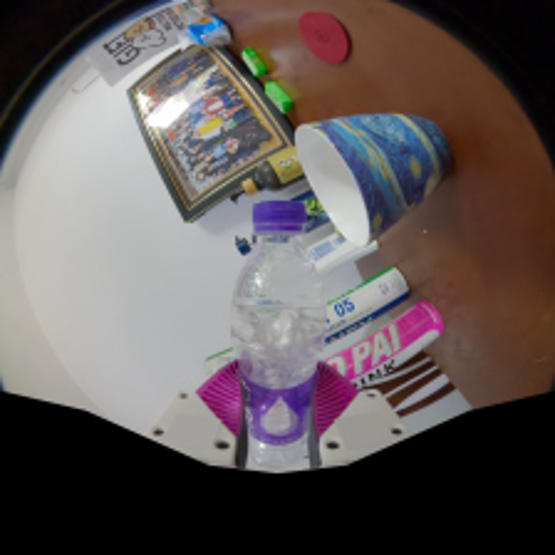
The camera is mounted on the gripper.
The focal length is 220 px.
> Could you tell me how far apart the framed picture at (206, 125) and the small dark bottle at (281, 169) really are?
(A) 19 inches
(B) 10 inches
(B) 10 inches
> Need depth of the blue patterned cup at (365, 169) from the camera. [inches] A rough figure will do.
4 inches
